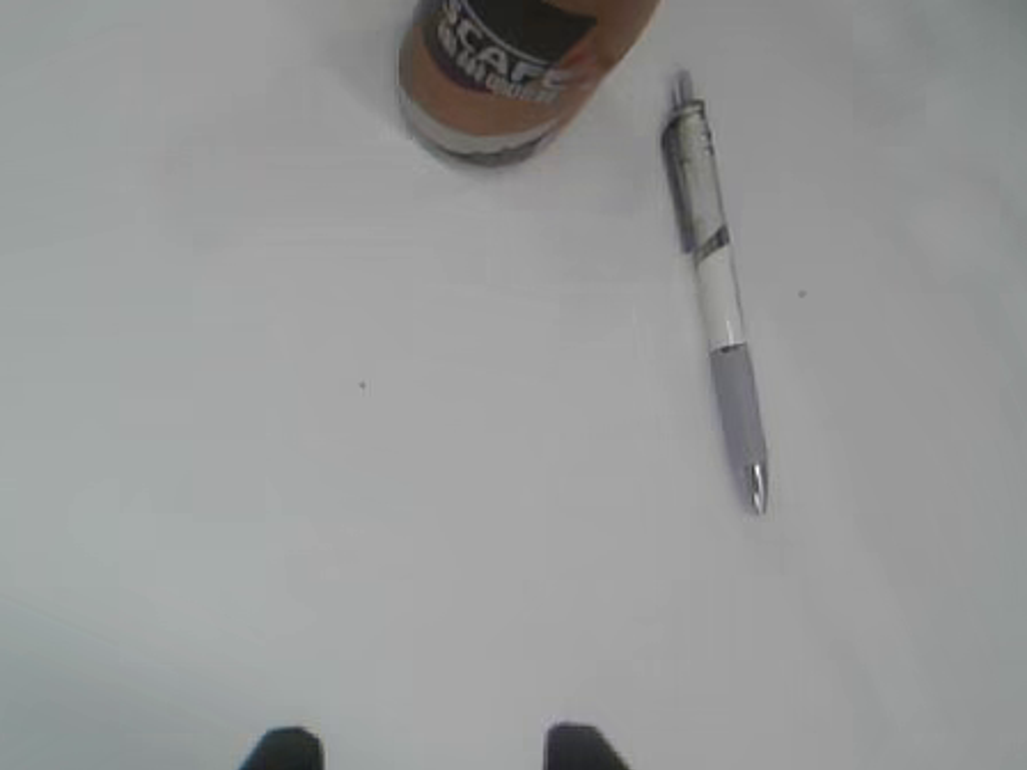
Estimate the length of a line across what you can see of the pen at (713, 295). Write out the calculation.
True size: about 14.6 cm
Opposite edges: (676, 80), (751, 507)
Size in the image = sqrt((751 - 676)^2 + (507 - 80)^2) = 434 px
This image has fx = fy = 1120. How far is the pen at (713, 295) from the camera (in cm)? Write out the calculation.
Distance = focal length * true size / size in the image = 1120 * 14.6 / 434 = 37.7 cm
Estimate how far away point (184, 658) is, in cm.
32.1
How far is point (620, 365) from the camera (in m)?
0.365
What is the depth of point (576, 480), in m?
0.356
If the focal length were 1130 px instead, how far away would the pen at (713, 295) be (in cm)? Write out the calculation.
Distance = focal length * true size / size in the image = 1130 * 14.6 / 434 = 38.0 cm
